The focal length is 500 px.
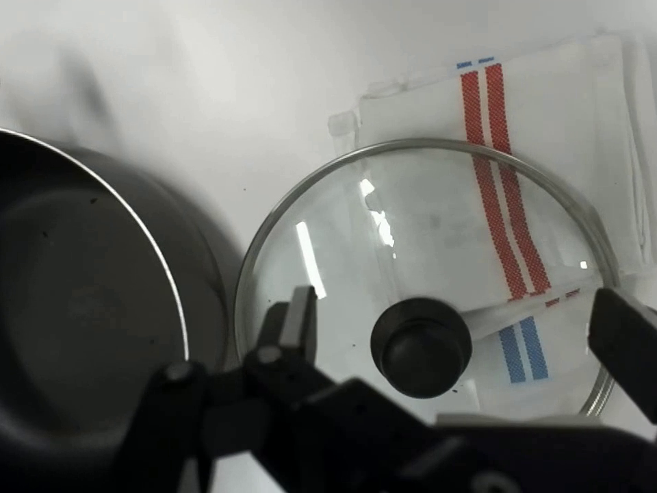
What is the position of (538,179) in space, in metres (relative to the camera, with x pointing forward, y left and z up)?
(0.294, -0.126, 0.040)

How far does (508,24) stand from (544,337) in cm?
21.0

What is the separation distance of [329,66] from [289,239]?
123mm

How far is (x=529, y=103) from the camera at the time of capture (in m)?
0.289

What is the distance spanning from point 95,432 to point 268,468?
12.65 inches

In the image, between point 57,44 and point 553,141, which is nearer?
point 553,141

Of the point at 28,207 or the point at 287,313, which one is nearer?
the point at 287,313

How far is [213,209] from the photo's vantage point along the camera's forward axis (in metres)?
0.364

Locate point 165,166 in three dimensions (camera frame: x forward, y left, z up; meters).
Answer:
(0.366, 0.116, 0.057)

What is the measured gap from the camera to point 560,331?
324mm

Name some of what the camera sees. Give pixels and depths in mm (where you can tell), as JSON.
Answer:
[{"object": "glass lid", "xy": [421, 247]}, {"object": "folded striped cloth", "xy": [562, 109], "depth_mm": 287}]

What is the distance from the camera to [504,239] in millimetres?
301

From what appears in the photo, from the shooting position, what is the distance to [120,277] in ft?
1.226

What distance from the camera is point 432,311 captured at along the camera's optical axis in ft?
0.981

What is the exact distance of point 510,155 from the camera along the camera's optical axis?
0.294 m

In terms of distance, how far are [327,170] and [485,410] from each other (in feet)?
0.650

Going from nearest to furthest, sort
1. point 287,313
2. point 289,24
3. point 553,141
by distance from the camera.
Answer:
1. point 287,313
2. point 553,141
3. point 289,24

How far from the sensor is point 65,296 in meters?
0.380
